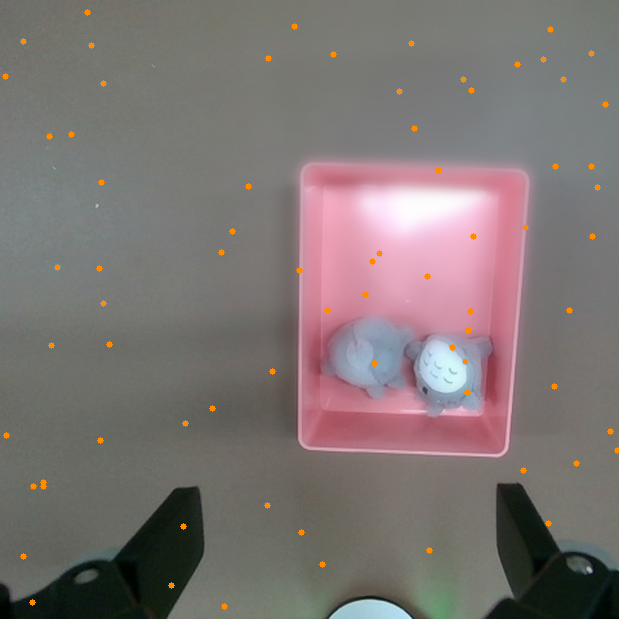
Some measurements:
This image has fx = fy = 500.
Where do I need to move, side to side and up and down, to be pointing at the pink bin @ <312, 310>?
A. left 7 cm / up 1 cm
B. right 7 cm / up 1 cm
A
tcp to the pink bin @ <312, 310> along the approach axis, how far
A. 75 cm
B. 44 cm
B
